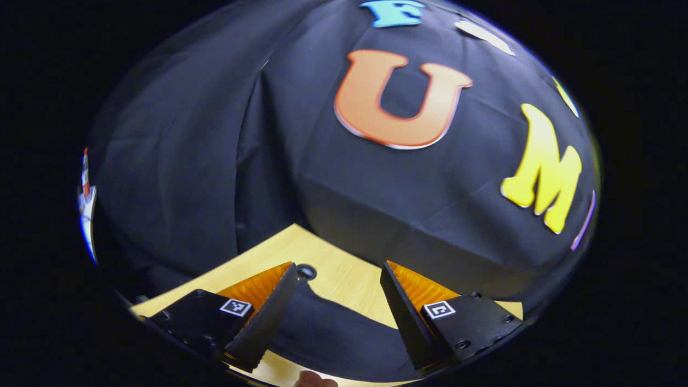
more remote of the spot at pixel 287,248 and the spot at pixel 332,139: The spot at pixel 287,248.
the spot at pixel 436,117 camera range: 26.3 cm.
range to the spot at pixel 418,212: 31.7 cm.
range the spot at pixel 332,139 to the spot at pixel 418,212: 24.7 cm.
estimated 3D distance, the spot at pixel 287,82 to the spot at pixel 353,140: 24.7 cm.
